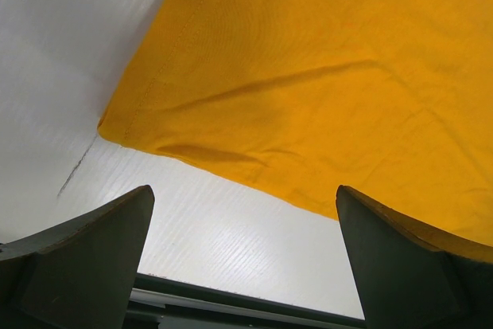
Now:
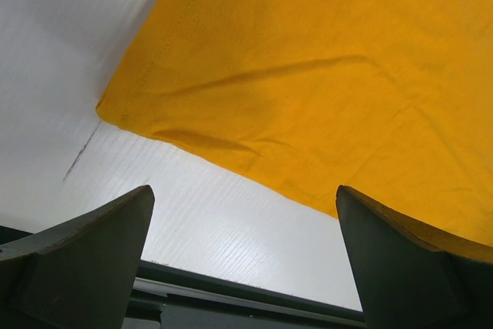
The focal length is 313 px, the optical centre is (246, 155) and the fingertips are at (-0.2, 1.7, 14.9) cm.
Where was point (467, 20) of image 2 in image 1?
[483, 19]
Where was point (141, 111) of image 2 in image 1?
[144, 127]
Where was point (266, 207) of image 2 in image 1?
[271, 216]
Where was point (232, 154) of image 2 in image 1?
[238, 166]
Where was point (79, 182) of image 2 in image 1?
[74, 198]
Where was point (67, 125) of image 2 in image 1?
[61, 142]
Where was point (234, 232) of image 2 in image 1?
[234, 243]
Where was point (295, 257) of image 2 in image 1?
[297, 267]
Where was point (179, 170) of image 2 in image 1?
[180, 184]
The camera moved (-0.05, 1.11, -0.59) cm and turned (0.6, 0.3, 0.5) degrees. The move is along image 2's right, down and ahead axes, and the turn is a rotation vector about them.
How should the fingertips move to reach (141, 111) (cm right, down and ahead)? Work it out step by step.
Same point in image 1: (144, 127)
Lens distortion: small
Corrected for the turn = (144, 127) rotated by (-0.6, -0.3, -0.5) degrees = (142, 131)
Disparity in y = 131 − 111 = 20 px
Pixels from centre = 131 − 155 = -24 px
Depth = (focal length × move down − pixels from centre × move ahead) / disparity = (313 × 1.11 − (-24) × (-0.59)) / 20 = (347.43 − 14.16) / 20 = 333.27 / 20 = 16.7 cm
Right of the camera = (x − centre x) × depth / focal length = (141 − 246) × 16.7 / 313 = -5.6 cm
Down from the camera = (y − centre y) × depth / focal length = (111 − 155) × 16.7 / 313 = -2.3 cm
Offset = (right, down, depth) − fingertips = (-5.6, -2.3, 16.7) − (-0.2, 1.7, 14.9) = (-5.4, -4.0, 1.8) cm
If I closed now, would that point be between the fingertips? no
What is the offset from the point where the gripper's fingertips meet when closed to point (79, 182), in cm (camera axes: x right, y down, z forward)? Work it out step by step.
Same point in image 1: (74, 198)
Lens distortion: small
Corrected for the turn = (74, 198) rotated by (-0.6, -0.3, -0.5) degrees = (72, 203)
Disparity in y = 203 − 182 = 21 px
Pixels from centre = 203 − 155 = 48 px
Depth = (focal length × move down − pixels from centre × move ahead) / disparity = (313 × 1.11 − 48 × (-0.59)) / 21 = (347.43 − (-28.32)) / 21 = 375.75 / 21 = 17.9 cm
Right of the camera = (x − centre x) × depth / focal length = (79 − 246) × 17.9 / 313 = -9.6 cm
Down from the camera = (y − centre y) × depth / focal length = (182 − 155) × 17.9 / 313 = 1.5 cm
Offset = (right, down, depth) − fingertips = (-9.6, 1.5, 17.9) − (-0.2, 1.7, 14.9) = (-9.4, -0.2, 3.0) cm
If I closed now, would that point be between the fingertips? no
